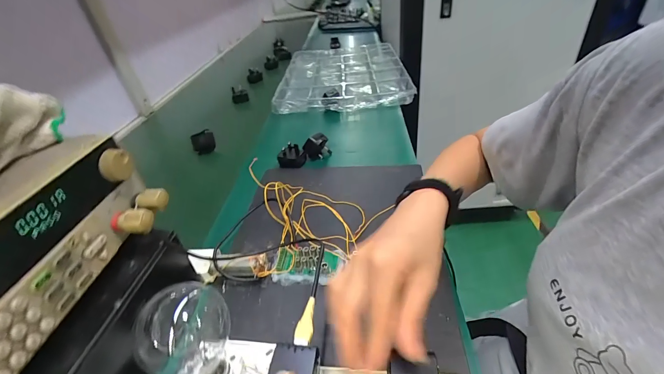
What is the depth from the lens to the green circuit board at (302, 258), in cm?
40.4
